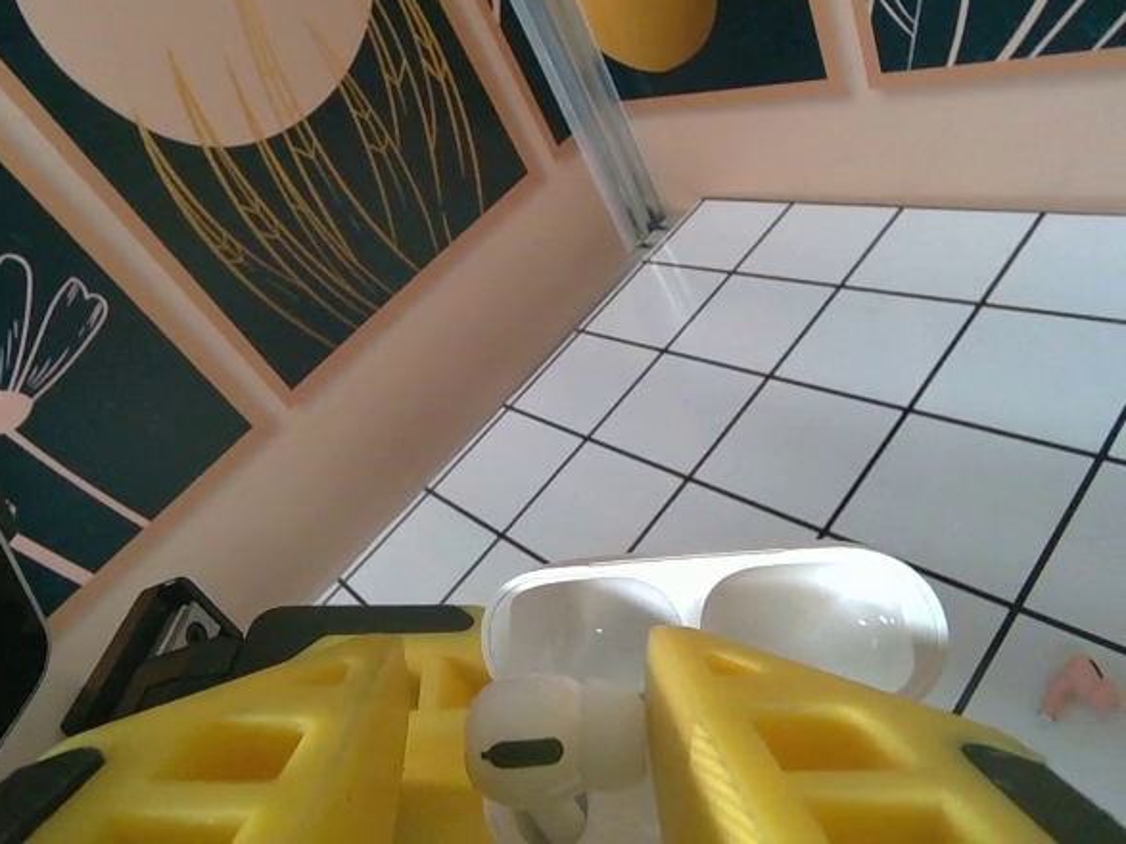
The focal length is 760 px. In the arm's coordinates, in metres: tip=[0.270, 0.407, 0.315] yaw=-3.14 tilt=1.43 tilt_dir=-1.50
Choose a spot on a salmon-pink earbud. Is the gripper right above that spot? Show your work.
Salmon-pink earbud: pixel (1075, 689)
Going straight down, the gripper lands: below the picture
Offset right in the picture ≈ 0.115 m
Offset up in the picture ≈ 0.131 m
Picture right, in the arm's axes = (cos(yaw), sin(yaw)) = (cos(-3.14), sin(-3.14)) = (-1.000, -0.002)
Picture up, in the arm's axes = (-sin(yaw), cos(yaw)) = (0.002, -1.000)
Move = offset right × picture right + offset up × picture up = 0.115 × (-1.000, -0.002) + 0.131 × (0.002, -1.000) = (-0.115, -0.131) m
Goal = tip + move = (0.270, 0.407) + (-0.115, -0.131) = (0.155, 0.276) m
Length of the move = √((-0.115)² + (-0.131)²) = 0.174 m
Lined up (within 0.02 m)? 0.174 ≥ 0.02, so no
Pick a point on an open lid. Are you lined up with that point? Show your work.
Open lid: pixel (741, 618)
Going straight down, the gripper lands: below the picture
Offset right in the picture ≈ 0.025 m
Offset up in the picture ≈ 0.009 m
Picture right, in the arm's axes = (cos(yaw), sin(yaw)) = (cos(-3.14), sin(-3.14)) = (-1.000, -0.002)
Picture up, in the arm's axes = (-sin(yaw), cos(yaw)) = (0.002, -1.000)
Move = offset right × picture right + offset up × picture up = 0.025 × (-1.000, -0.002) + 0.009 × (0.002, -1.000) = (-0.025, -0.009) m
Goal = tip + move = (0.270, 0.407) + (-0.025, -0.009) = (0.245, 0.398) m
Length of the move = √((-0.025)² + (-0.009)²) = 0.027 m
Lined up (within 0.02 m)? 0.027 ≥ 0.02, so no
